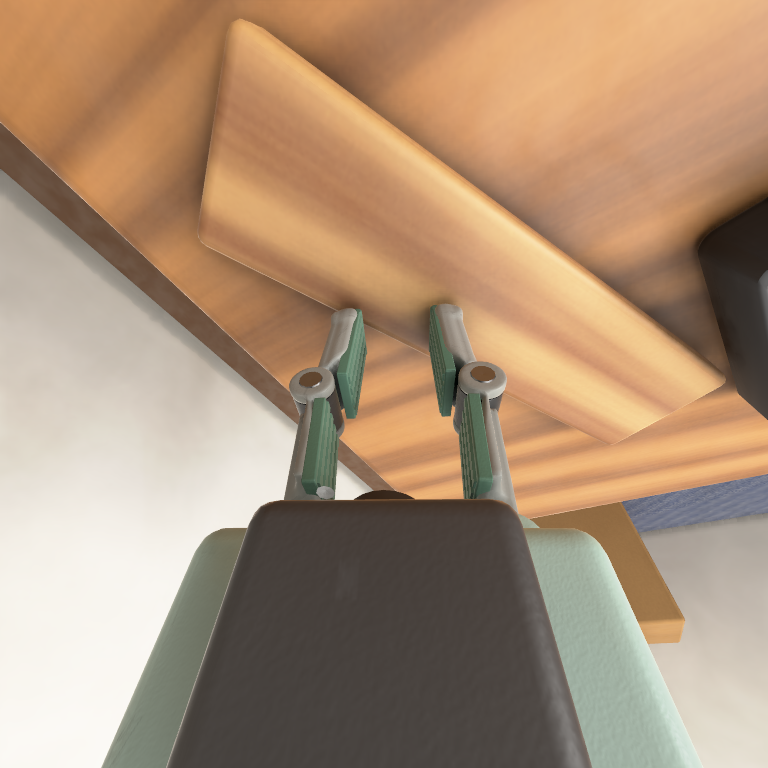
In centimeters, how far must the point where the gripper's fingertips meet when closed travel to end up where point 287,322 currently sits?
7.3

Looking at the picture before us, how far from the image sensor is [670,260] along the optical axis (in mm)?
145

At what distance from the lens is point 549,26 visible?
98 mm

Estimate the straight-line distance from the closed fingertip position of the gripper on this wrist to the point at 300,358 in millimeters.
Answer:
79

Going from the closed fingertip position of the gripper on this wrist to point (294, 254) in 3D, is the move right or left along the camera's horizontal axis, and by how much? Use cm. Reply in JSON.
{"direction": "left", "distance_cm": 4.1}

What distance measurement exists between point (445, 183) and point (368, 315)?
59mm

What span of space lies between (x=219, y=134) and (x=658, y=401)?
23.7 cm

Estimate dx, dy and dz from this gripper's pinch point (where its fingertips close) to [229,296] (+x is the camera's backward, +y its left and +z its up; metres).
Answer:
(-0.029, 0.086, 0.031)

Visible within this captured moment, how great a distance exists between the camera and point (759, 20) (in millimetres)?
96

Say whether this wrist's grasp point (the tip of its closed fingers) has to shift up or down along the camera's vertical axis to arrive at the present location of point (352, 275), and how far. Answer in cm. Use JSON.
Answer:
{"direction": "up", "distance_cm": 3.0}

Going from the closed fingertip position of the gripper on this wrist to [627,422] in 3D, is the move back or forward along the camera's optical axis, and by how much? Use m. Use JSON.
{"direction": "forward", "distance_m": 0.053}

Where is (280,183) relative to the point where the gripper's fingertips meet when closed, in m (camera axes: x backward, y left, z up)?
(0.026, 0.042, 0.055)

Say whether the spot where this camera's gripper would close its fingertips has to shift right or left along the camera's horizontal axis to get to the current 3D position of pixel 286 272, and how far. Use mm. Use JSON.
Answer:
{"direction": "left", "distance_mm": 46}

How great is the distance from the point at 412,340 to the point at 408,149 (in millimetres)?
75

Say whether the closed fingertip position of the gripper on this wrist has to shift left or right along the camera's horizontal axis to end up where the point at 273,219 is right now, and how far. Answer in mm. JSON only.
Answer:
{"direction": "left", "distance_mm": 47}

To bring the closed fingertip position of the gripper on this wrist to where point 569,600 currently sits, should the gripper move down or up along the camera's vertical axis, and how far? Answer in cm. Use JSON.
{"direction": "down", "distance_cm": 4.6}

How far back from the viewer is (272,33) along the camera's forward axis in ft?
0.330

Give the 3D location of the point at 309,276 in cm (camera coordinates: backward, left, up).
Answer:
(-13.3, 3.1, 4.5)

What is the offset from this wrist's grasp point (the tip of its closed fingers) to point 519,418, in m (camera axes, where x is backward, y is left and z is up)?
(-0.087, -0.090, -0.039)

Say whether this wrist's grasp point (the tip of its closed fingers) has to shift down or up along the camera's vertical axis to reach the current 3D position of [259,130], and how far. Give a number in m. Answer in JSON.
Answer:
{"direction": "up", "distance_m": 0.065}
